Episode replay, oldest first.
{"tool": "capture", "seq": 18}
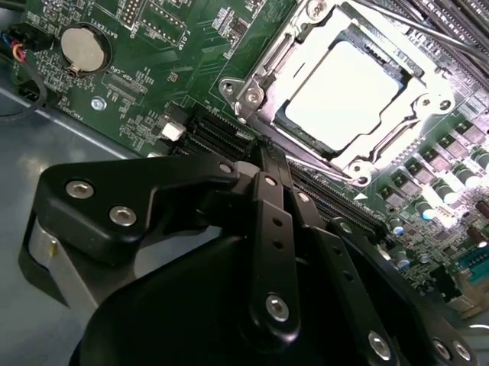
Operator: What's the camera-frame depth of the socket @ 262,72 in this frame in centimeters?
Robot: Close to 14.3 cm.
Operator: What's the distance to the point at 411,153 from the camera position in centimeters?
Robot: Around 16.9 cm.
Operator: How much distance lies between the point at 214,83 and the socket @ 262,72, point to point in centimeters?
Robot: 2.6 cm or so.
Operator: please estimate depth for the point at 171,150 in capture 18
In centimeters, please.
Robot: Looks like 16.1 cm.
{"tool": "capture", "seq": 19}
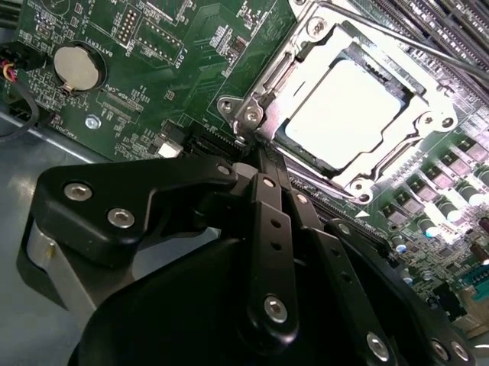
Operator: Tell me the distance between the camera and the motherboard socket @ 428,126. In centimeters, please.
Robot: About 14.5 cm.
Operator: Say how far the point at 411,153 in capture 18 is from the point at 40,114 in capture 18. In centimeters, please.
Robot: Estimated: 20.3 cm.
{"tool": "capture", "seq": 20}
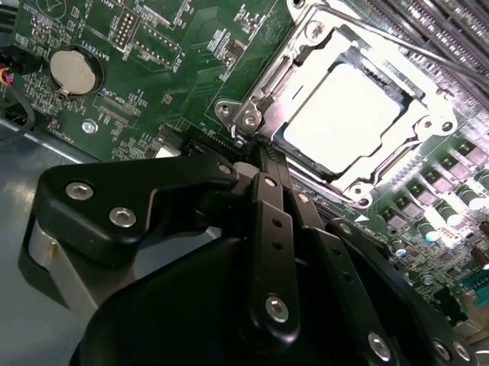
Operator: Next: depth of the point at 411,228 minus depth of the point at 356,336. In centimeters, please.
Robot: Roughly 11.9 cm farther from the camera.
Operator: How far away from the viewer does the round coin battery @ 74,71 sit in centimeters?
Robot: It's roughly 13.6 cm from the lens.
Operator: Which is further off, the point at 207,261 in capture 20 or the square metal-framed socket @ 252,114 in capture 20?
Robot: I think the square metal-framed socket @ 252,114 in capture 20.
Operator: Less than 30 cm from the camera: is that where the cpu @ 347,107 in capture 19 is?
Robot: Yep.
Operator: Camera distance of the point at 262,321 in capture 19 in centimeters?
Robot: Looks like 6.2 cm.
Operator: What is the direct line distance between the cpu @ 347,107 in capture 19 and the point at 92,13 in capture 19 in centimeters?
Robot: The distance is about 12.1 cm.
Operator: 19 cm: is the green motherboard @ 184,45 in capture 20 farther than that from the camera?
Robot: Nope.
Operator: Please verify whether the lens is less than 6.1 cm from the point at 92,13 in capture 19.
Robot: Nope.
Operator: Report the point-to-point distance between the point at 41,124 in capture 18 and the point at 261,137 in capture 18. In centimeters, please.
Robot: They're about 11.6 cm apart.
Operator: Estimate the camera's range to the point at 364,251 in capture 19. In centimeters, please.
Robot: 11.0 cm, roughly.
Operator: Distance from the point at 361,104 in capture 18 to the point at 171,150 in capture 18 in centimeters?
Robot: Roughly 9.9 cm.
